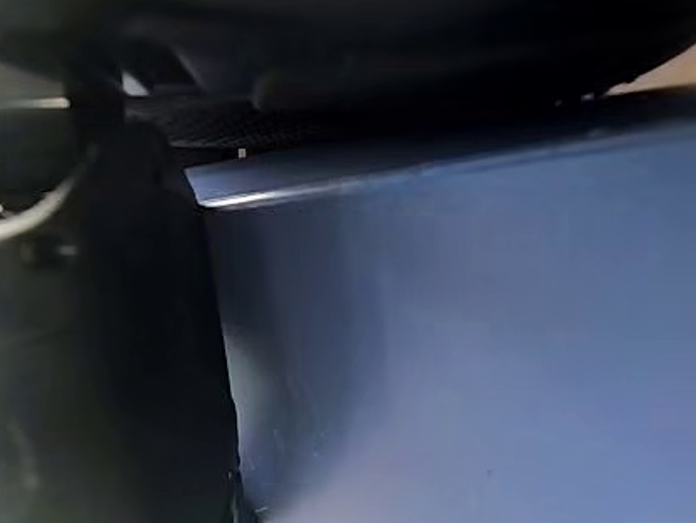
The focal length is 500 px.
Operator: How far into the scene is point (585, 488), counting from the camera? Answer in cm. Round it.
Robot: 7 centimeters
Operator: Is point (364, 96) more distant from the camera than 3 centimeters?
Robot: Yes
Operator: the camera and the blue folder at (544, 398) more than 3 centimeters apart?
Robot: Yes
